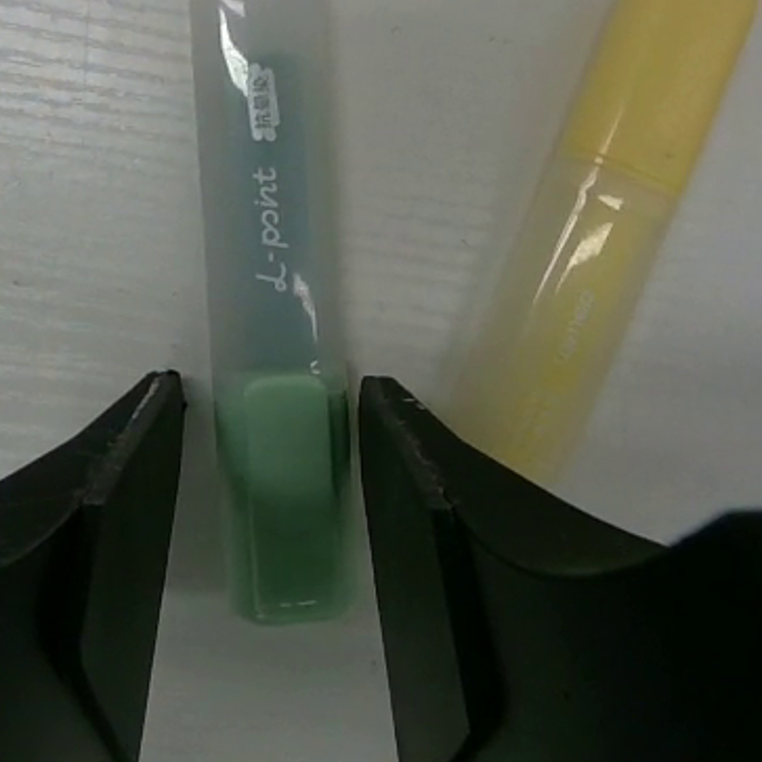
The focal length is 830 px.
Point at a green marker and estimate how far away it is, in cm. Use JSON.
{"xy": [259, 3], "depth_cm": 13.9}
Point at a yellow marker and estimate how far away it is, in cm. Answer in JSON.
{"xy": [614, 181], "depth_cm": 14.0}
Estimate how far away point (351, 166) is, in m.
0.152
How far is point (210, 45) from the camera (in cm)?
13.9
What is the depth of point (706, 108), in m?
0.141
